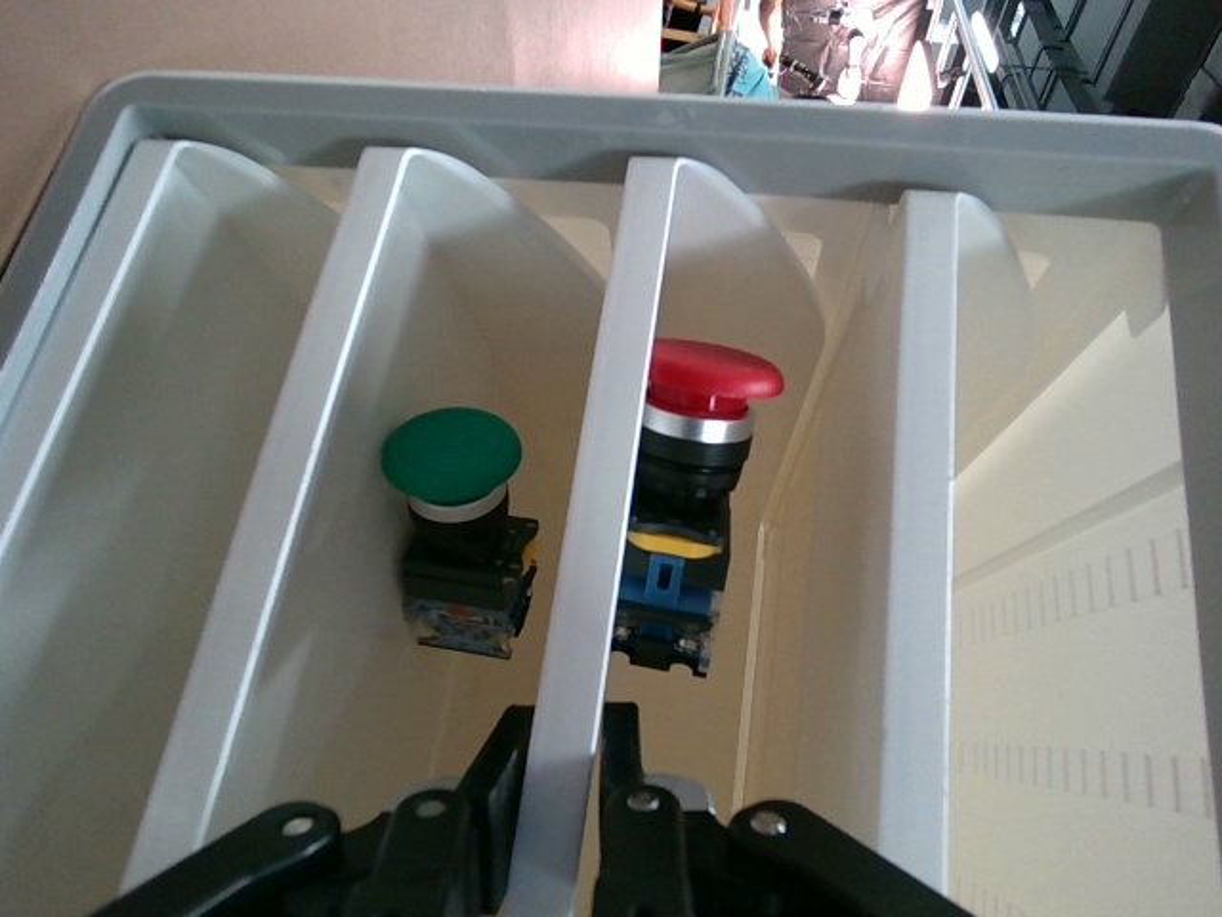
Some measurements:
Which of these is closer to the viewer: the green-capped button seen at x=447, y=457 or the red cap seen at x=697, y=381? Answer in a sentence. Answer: In the comparison between the green-capped button seen at x=447, y=457 and the red cap seen at x=697, y=381, the closer to the camera is the red cap.
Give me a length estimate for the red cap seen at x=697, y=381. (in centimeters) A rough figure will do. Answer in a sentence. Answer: The longest visible dimension of the red cap seen at x=697, y=381 is 3 centimeters.
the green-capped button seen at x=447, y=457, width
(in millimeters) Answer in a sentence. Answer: Edge to edge, the green-capped button seen at x=447, y=457 spans 37 millimeters.
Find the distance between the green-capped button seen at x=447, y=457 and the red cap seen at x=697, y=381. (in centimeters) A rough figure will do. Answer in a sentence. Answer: The green-capped button seen at x=447, y=457 and the red cap seen at x=697, y=381 sit about 8 centimeters from each other.
